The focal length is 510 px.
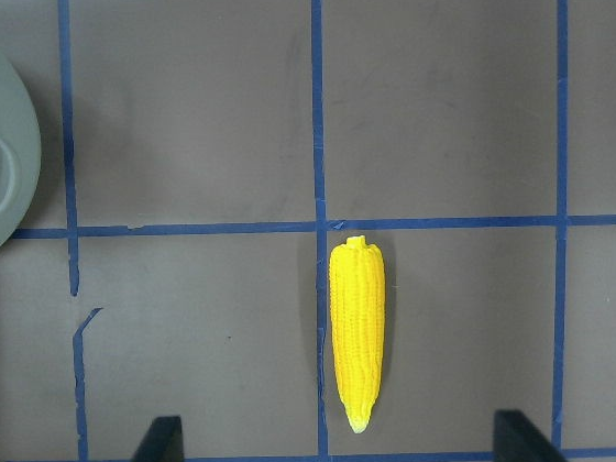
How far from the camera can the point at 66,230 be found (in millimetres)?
493

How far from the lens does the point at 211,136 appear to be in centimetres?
49.2

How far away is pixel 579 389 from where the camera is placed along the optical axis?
515 millimetres

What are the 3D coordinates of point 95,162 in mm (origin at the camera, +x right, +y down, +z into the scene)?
(-206, -66, 491)

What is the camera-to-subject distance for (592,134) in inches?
19.74

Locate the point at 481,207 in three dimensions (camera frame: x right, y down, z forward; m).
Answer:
(0.169, -0.023, 0.503)

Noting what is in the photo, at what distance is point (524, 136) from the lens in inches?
19.69

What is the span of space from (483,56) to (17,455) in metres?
0.61

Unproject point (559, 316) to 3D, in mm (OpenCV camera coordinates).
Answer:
(249, 85, 511)

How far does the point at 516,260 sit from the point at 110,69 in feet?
1.42

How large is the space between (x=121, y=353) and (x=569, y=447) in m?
0.46

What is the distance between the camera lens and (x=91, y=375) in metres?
0.50

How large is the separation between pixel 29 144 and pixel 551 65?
485 millimetres

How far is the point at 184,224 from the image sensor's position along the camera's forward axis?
1.628 feet

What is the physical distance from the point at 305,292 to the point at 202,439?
0.596 ft

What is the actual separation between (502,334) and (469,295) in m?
0.05

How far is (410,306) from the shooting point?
0.51 meters

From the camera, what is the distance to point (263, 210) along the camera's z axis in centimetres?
49.7
